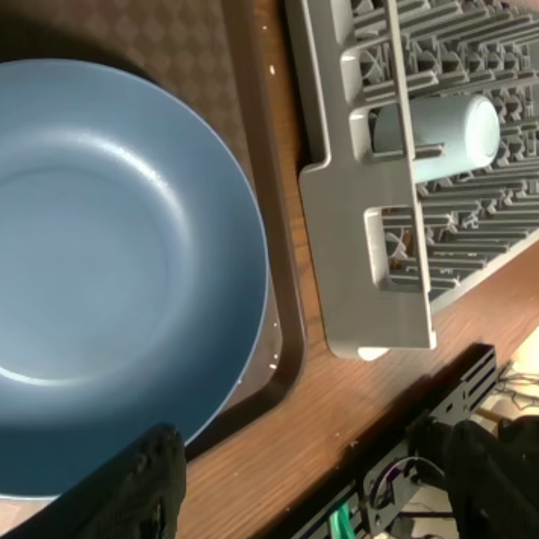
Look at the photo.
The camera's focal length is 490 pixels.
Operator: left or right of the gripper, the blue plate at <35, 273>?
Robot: left
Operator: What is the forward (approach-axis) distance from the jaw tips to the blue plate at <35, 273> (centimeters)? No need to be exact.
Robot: 16 centimetres
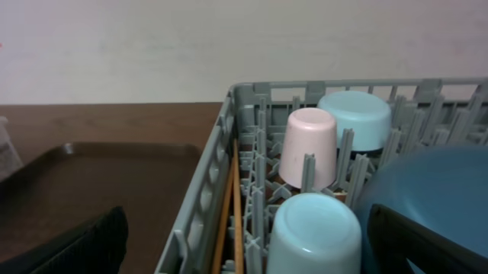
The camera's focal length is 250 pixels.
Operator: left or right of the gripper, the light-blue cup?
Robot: right
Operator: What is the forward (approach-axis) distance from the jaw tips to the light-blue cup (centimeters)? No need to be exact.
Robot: 5 centimetres
